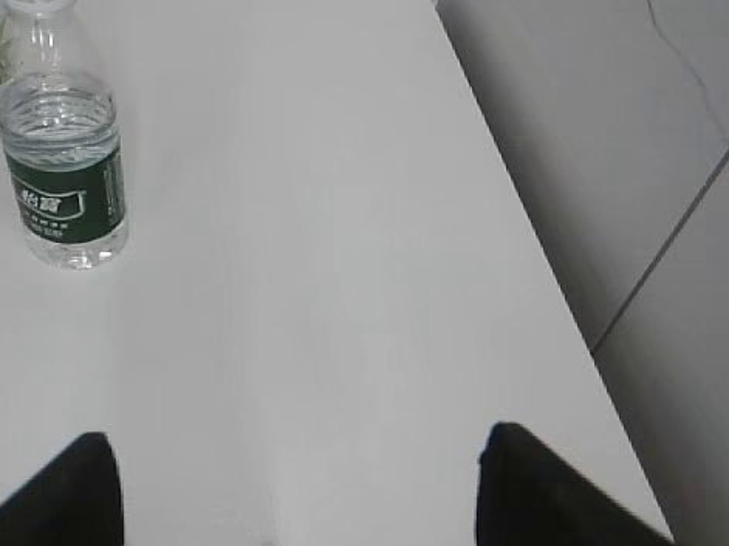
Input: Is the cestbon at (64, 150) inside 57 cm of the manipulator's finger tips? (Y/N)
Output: Y
